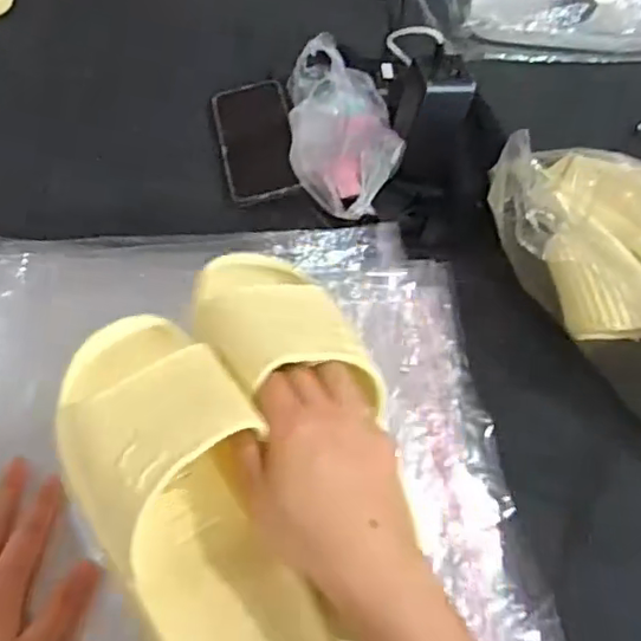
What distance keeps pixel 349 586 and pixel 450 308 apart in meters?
0.29

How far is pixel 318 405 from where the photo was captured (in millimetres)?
382

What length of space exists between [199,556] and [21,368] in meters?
0.22

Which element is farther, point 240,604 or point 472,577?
point 472,577

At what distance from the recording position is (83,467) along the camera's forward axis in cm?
35.7

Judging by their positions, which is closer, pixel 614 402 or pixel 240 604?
pixel 240 604

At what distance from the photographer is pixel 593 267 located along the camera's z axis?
0.55m

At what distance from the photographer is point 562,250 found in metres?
0.56

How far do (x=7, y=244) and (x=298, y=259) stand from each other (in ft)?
0.81

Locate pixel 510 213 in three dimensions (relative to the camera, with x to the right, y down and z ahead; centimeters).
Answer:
(13.8, -8.0, 50.6)

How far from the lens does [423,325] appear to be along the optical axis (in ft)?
1.89

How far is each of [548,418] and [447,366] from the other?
3.98 inches

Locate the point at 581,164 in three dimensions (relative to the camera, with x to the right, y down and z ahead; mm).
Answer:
(201, -122, 536)

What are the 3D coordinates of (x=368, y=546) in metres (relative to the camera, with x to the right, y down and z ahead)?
(0.022, 0.110, 0.352)

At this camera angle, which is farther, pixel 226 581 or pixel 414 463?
pixel 414 463

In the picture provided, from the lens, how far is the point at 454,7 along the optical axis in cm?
87.0

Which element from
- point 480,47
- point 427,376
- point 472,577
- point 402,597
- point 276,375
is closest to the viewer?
point 402,597

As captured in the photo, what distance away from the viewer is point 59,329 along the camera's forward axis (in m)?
0.49

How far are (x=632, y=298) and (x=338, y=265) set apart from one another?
0.22m

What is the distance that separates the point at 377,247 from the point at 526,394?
0.578ft

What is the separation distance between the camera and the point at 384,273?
581 mm

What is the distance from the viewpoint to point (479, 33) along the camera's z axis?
2.767ft

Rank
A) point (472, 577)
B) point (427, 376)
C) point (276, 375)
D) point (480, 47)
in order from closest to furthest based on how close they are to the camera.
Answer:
point (276, 375), point (472, 577), point (427, 376), point (480, 47)
